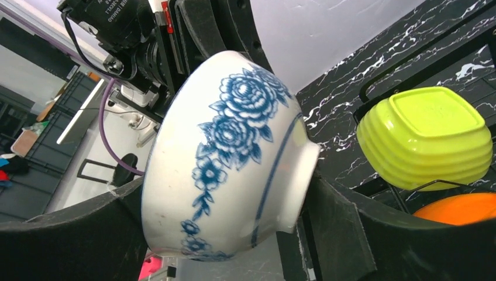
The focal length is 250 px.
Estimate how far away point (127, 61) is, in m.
0.279
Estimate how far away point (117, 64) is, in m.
0.283
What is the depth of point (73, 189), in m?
2.073
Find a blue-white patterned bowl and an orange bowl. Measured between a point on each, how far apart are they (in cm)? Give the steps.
Blue-white patterned bowl: pixel (234, 153), depth ≈ 9.5 cm
Orange bowl: pixel (464, 209), depth ≈ 16.4 cm
Difference in the image plane ≈ 15.2 cm
Depth difference = 16.4 - 9.5 = 6.9 cm
Distance = √(difference in the image plane² + depth difference²) = √(15.2² + 6.9²) = 16.7 cm
